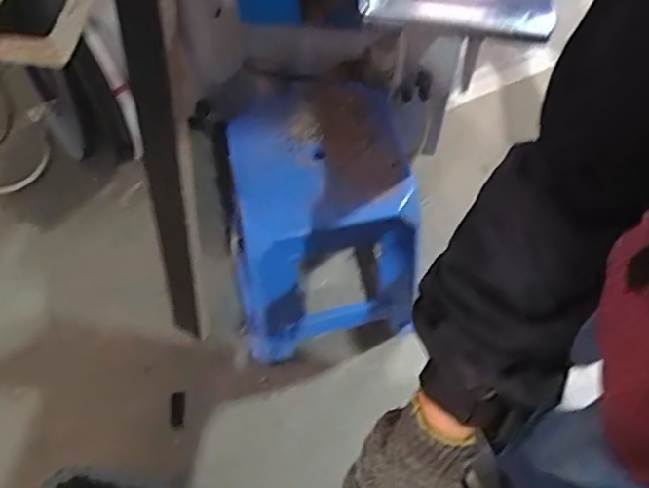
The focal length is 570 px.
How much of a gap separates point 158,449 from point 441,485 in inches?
30.03

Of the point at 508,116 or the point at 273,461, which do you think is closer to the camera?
the point at 273,461

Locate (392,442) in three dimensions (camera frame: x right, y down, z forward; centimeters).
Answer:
(5.3, 15.5, 44.9)

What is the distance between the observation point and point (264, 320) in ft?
3.381

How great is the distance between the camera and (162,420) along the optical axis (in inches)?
42.08

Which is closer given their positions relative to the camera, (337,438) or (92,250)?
(337,438)

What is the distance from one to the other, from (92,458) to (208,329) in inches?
11.94

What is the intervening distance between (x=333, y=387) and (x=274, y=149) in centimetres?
48.9

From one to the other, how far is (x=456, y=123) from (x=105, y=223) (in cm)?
81.3

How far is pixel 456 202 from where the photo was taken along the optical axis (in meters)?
1.328

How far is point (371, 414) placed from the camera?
3.473ft

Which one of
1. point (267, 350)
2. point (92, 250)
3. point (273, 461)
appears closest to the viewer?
point (273, 461)

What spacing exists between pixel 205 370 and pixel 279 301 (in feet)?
0.766

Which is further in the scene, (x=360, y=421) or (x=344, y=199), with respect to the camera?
(x=360, y=421)

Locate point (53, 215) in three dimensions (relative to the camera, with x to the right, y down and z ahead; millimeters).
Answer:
(-593, -63, 1253)

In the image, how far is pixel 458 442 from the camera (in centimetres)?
42.1

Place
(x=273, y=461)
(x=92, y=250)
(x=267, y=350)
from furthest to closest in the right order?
1. (x=92, y=250)
2. (x=267, y=350)
3. (x=273, y=461)

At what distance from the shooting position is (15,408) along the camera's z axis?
106.6cm

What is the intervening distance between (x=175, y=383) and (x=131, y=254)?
0.344 meters

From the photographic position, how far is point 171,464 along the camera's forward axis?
1041mm

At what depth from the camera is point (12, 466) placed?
1.002 metres

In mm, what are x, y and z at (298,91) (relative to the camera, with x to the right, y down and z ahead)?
(-44, -258, 972)

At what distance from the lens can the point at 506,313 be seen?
376 millimetres
